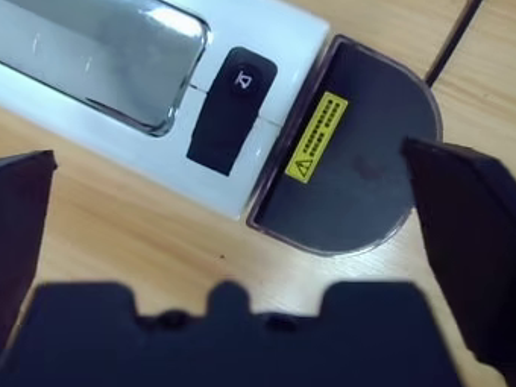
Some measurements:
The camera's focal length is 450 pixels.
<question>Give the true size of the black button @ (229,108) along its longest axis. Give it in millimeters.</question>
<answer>48</answer>
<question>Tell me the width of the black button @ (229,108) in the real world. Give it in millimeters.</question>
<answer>21</answer>
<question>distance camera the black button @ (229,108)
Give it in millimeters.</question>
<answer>172</answer>
